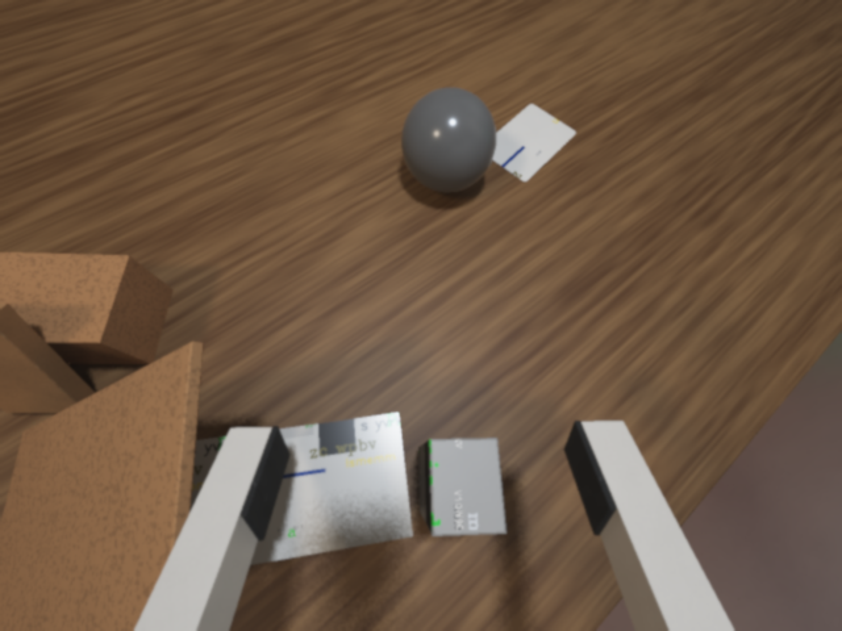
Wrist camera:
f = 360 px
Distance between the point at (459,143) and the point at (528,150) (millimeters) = 115
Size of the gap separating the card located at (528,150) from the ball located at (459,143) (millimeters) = 23
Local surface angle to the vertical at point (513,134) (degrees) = 90
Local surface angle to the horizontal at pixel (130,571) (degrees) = 38
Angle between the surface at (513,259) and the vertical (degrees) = 90
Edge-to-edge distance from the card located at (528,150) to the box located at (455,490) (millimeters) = 229
